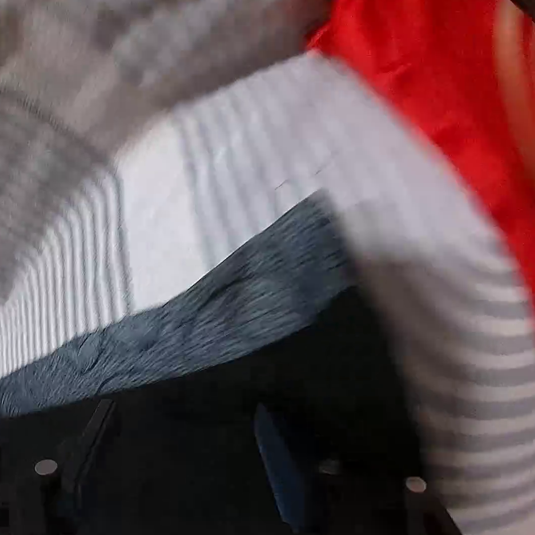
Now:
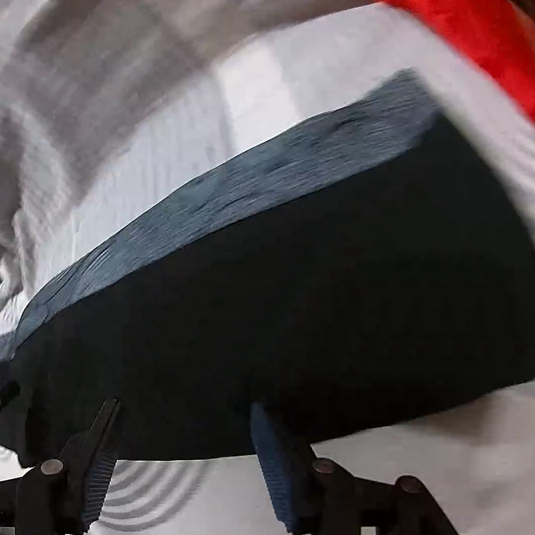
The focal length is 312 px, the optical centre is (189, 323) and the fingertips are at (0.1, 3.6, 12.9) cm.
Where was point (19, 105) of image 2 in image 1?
out of view
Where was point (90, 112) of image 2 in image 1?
out of view
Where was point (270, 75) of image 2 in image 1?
[171, 175]
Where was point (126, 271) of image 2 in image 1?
[37, 408]
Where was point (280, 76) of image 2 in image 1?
[182, 174]
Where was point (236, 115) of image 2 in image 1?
[133, 233]
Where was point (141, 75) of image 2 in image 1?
[38, 180]
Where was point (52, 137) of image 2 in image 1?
out of view
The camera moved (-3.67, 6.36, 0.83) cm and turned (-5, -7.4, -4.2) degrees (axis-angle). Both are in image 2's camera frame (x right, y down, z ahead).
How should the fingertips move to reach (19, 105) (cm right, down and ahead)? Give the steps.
Same point in image 1: out of view, so can't triangulate
Depth by eye ≈ 17.6 cm
Right of the camera ≈ -13.7 cm
Down from the camera ≈ -17.7 cm
From the fingertips = (right, down, depth) - fingertips = (-13.7, -17.7, 17.6) - (0.1, 3.6, 12.9) = (-13.8, -21.3, 4.7) cm
Would closing now pinch that exact spot? no
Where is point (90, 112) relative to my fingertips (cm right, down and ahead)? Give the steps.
Same point in image 1: out of view, so can't triangulate
Depth by eye ≈ 19.9 cm
Right of the camera ≈ -8.0 cm
Down from the camera ≈ -17.1 cm
From the fingertips = (right, down, depth) - fingertips = (-8.0, -17.1, 19.9) - (0.1, 3.6, 12.9) = (-8.1, -20.7, 7.0) cm
Would closing now pinch that exact spot? no
